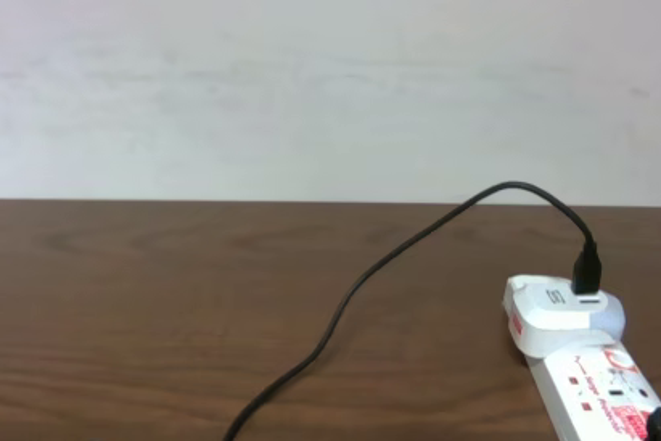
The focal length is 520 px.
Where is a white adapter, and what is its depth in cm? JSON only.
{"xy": [600, 399], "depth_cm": 30.6}
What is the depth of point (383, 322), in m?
0.41
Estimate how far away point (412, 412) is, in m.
0.33
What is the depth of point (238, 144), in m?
0.58
